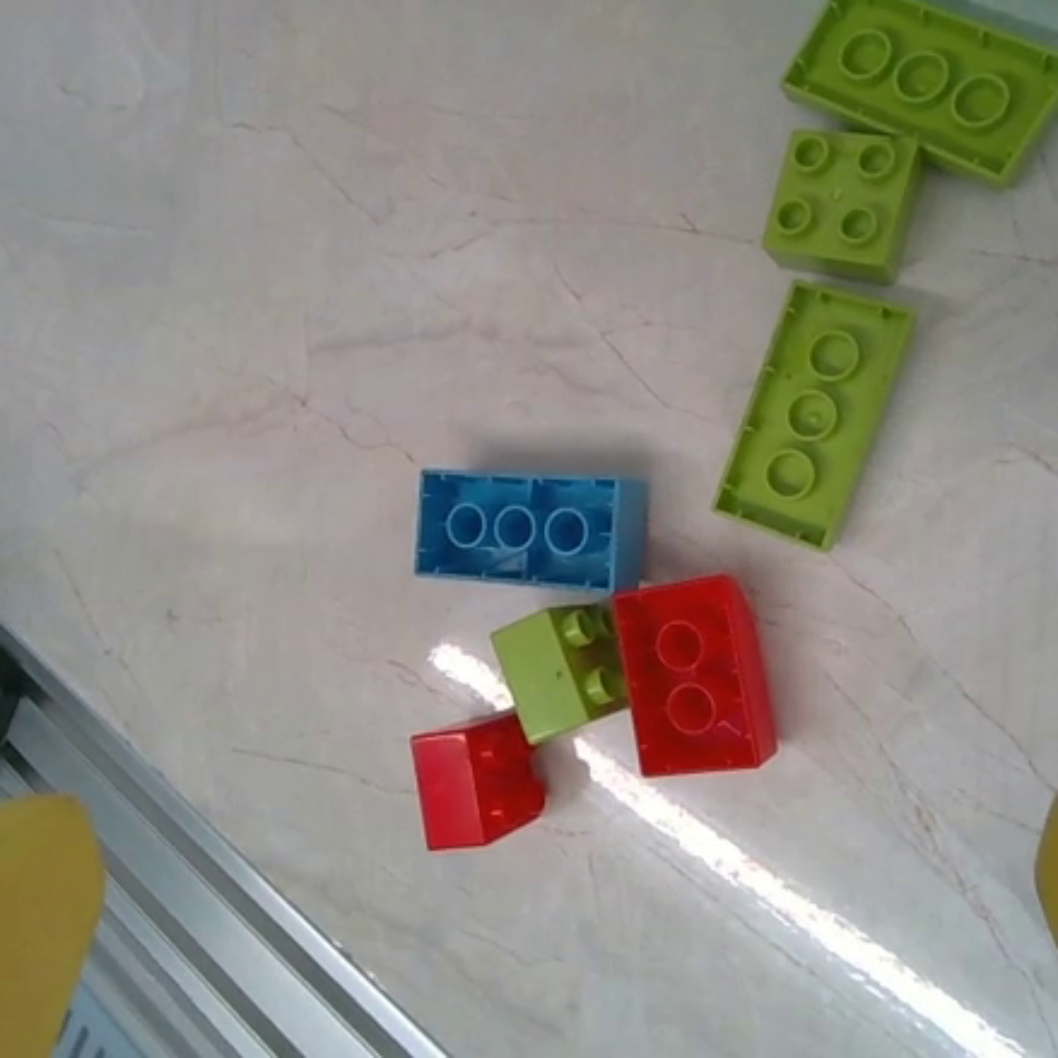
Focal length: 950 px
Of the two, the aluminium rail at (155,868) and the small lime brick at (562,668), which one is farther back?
the aluminium rail
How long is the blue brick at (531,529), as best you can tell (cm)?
about 7 cm
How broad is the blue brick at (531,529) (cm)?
about 3 cm
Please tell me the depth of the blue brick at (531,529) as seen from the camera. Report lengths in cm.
about 27 cm
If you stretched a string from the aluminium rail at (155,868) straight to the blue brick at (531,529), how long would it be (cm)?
about 21 cm
